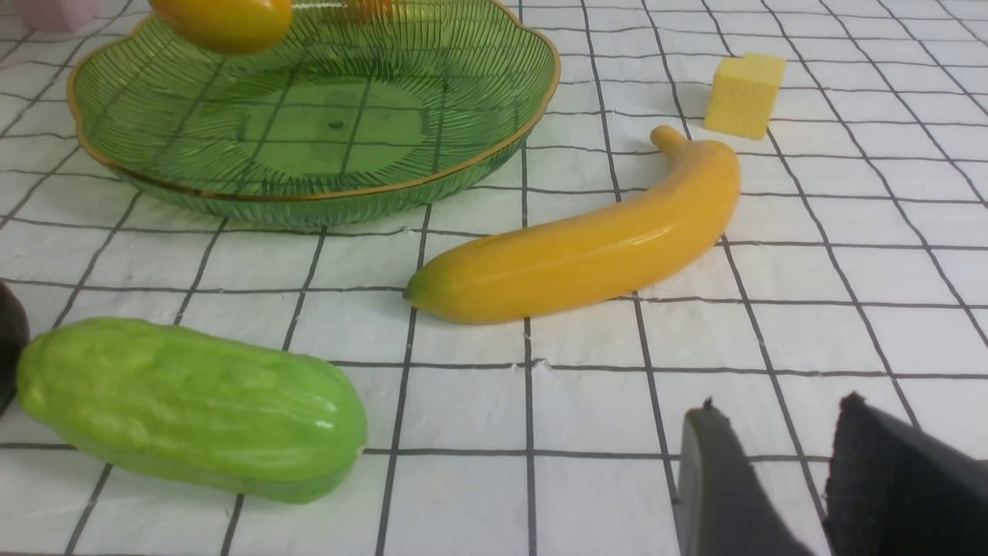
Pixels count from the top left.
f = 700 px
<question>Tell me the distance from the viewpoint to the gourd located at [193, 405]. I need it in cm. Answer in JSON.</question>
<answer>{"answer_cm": 21.0}</answer>
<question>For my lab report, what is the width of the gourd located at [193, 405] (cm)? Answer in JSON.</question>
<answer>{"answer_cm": 4.6}</answer>
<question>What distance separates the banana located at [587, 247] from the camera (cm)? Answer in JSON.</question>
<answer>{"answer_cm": 28.9}</answer>
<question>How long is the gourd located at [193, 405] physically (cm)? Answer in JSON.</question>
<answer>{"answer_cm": 11.1}</answer>
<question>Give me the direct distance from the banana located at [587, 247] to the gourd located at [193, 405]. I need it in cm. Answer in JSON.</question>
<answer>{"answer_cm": 15.8}</answer>
